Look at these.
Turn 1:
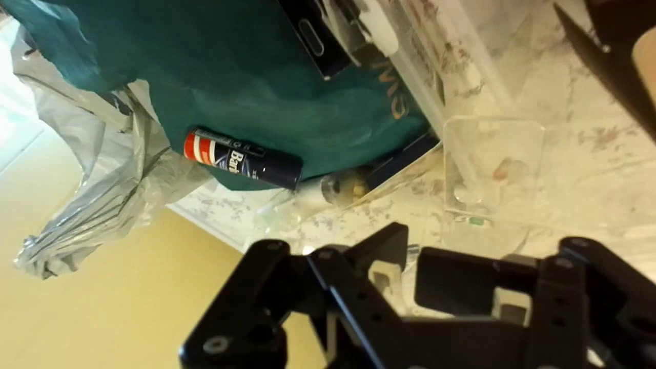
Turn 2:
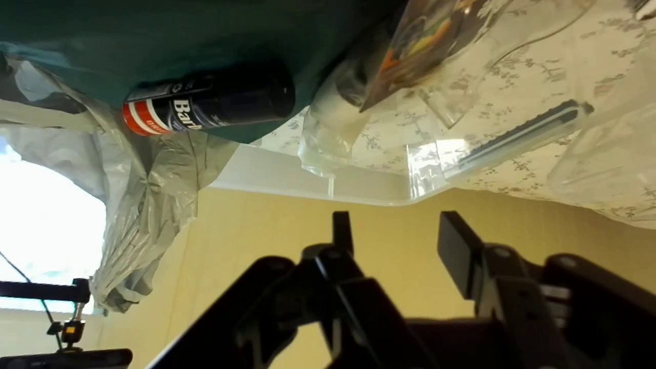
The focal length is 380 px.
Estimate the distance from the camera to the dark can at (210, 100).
~0.240 m.
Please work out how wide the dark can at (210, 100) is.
~0.037 m.
